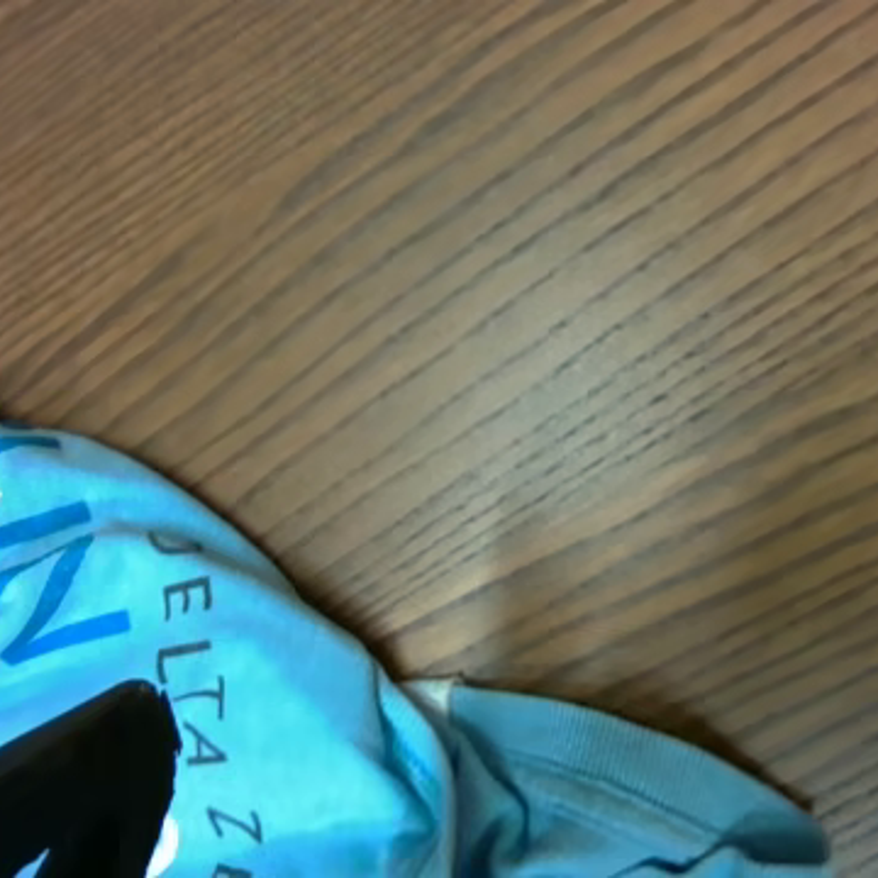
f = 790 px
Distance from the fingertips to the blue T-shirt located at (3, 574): 0.165 m.
